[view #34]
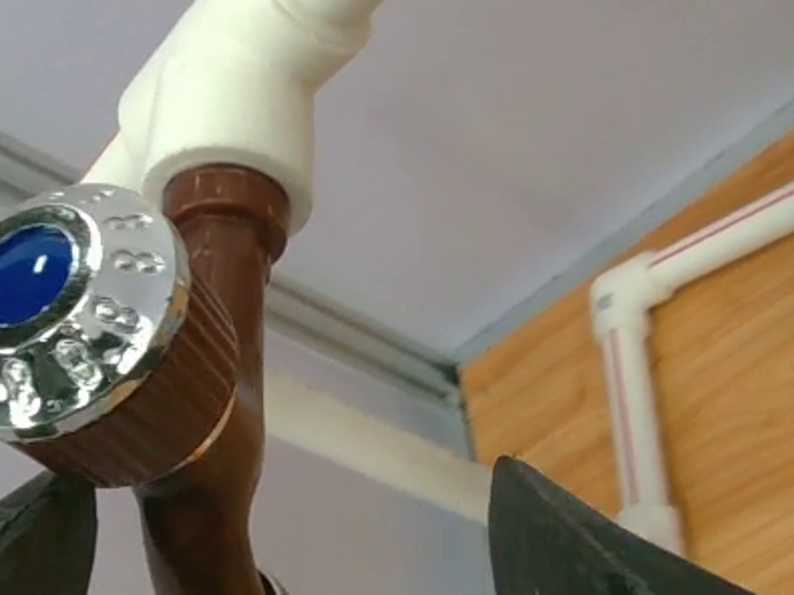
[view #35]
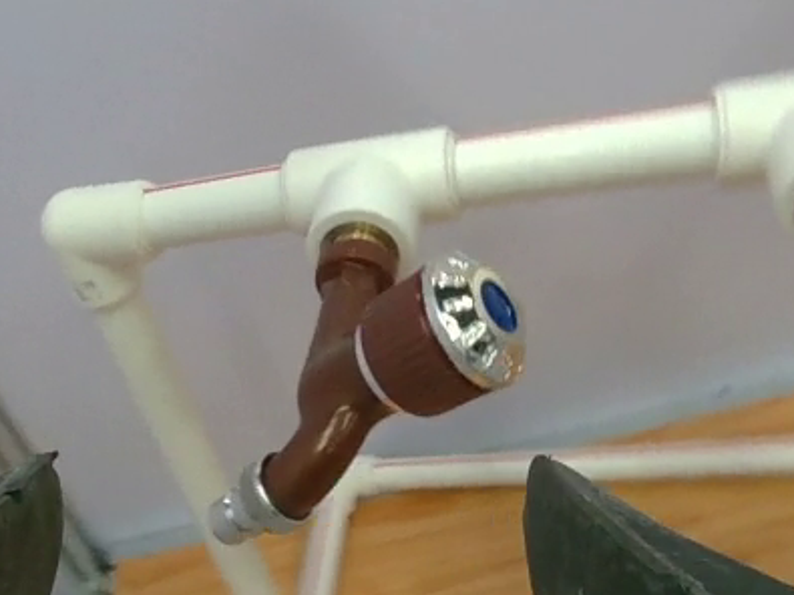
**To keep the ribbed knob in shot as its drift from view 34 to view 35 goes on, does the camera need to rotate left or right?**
right

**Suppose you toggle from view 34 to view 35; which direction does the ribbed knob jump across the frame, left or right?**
right

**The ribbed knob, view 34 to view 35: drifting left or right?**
right

